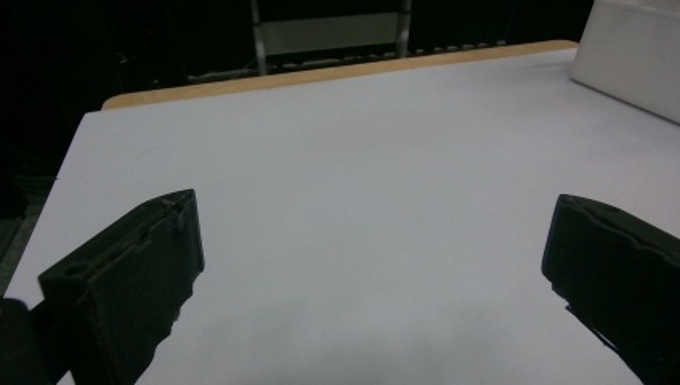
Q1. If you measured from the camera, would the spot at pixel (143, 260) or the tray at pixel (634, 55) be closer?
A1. the spot at pixel (143, 260)

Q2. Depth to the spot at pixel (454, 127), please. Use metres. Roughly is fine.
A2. I'd say 0.34 metres.

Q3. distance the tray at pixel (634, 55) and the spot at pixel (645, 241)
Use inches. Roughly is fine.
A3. Best guess: 17 inches.

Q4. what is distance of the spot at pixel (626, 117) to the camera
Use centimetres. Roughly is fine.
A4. 37 centimetres.

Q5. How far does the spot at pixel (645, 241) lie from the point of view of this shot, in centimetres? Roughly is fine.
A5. I'd say 7 centimetres.

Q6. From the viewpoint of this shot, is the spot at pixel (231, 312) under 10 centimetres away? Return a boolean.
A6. false

